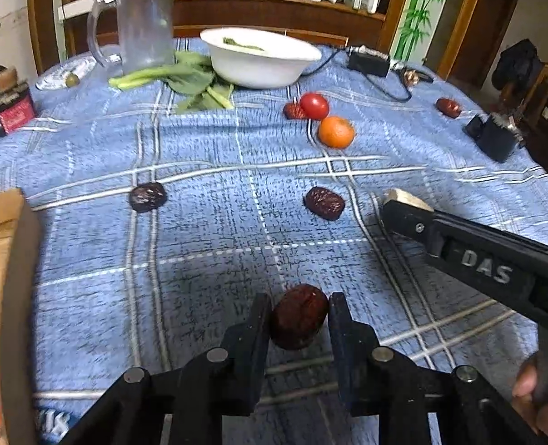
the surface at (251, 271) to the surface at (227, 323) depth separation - 21 millimetres
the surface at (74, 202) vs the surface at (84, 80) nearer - the surface at (74, 202)
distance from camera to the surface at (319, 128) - 242 millimetres
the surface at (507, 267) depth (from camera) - 67 millimetres
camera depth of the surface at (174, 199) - 187 millimetres
